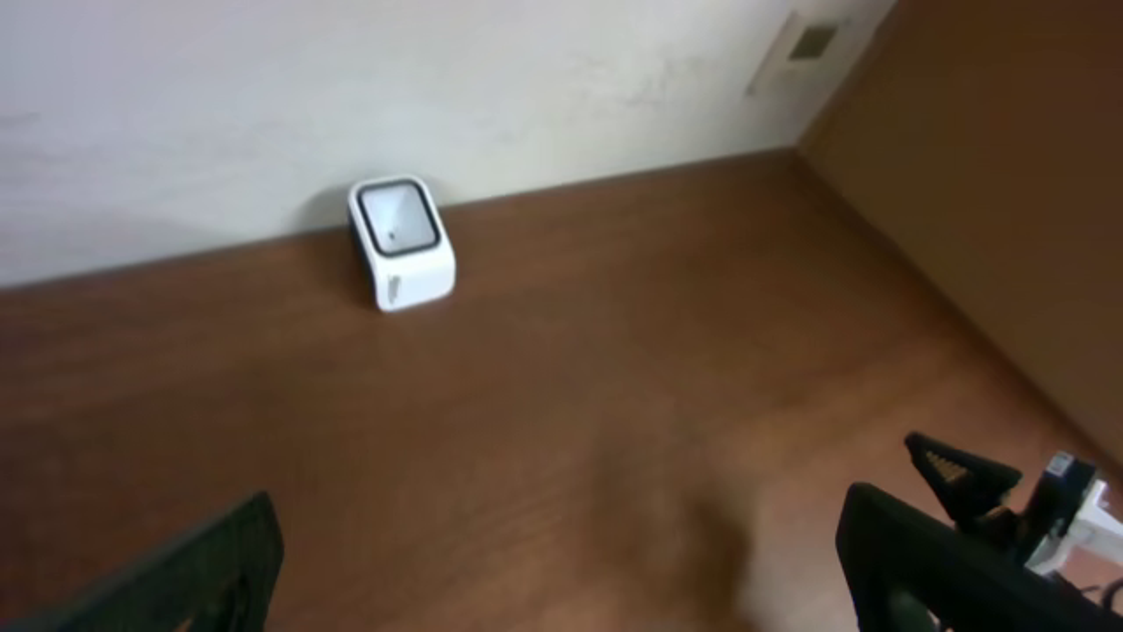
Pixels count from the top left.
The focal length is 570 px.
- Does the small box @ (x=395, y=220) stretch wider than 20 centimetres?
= no
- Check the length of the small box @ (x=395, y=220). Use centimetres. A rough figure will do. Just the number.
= 14
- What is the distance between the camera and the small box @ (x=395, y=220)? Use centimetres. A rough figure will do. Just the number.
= 61
